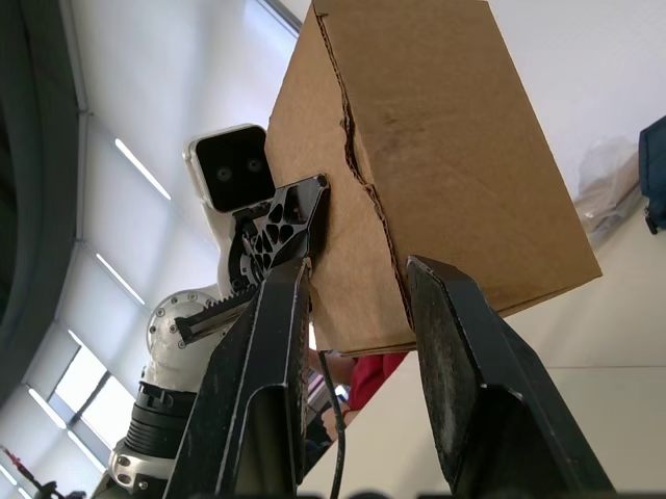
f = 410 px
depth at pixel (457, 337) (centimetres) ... 6.6
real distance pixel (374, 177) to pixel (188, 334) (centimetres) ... 10.5
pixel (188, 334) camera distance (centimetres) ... 16.5
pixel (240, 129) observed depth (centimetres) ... 21.4
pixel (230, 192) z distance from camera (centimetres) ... 21.3
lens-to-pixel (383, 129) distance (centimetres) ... 10.9
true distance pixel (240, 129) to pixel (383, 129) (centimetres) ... 12.6
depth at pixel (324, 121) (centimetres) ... 12.2
